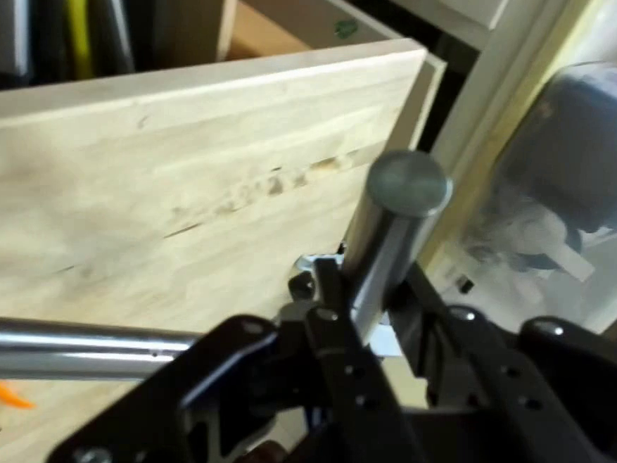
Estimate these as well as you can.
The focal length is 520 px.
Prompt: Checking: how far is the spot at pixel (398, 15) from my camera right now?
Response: 94.9 cm

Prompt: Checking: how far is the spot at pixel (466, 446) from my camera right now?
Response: 8.9 cm

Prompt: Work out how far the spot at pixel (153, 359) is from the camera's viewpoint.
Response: 21.6 cm

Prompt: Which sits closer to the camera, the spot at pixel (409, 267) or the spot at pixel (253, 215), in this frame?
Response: The spot at pixel (409, 267)

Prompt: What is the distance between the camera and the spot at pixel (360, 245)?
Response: 13.9 cm

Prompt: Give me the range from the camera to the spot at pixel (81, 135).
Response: 26.1 cm

